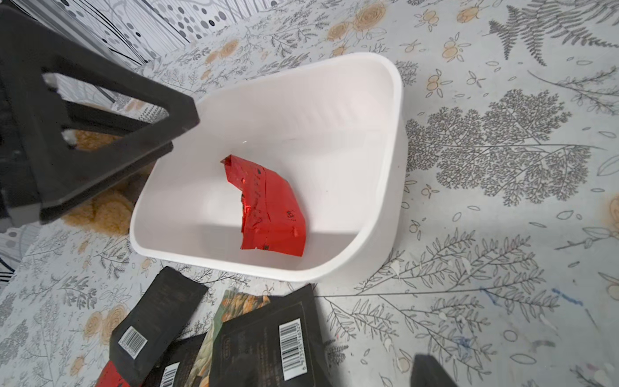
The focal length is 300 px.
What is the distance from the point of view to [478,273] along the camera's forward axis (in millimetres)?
175

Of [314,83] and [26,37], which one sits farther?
[314,83]

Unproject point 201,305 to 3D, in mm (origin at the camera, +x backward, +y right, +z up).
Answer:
(-290, -100, -99)

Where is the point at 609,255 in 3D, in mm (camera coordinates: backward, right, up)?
(-146, 161, -31)

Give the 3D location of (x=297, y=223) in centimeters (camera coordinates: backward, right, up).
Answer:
(-24.3, -0.9, -2.3)

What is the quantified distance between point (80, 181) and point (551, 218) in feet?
0.791

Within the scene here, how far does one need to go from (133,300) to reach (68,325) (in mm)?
120

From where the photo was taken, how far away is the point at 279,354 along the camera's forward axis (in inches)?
8.16

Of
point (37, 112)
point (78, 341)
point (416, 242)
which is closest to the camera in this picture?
point (37, 112)

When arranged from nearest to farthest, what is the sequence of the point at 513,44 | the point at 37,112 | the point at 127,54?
the point at 37,112 < the point at 513,44 < the point at 127,54

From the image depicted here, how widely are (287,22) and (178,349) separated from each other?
0.412 meters

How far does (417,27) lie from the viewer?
30.1 cm

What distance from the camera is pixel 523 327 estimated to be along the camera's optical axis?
5.98 inches

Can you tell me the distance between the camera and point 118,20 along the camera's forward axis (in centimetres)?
64.3

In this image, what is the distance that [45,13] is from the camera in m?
0.644

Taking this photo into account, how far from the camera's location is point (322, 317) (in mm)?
219

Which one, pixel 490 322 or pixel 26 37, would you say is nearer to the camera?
pixel 26 37

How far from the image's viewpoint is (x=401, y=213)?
0.721 feet

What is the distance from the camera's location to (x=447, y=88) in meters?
0.248

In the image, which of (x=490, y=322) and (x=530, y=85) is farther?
(x=530, y=85)

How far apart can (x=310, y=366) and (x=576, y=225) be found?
0.181 m

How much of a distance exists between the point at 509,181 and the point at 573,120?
0.056 metres

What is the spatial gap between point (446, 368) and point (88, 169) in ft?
0.660
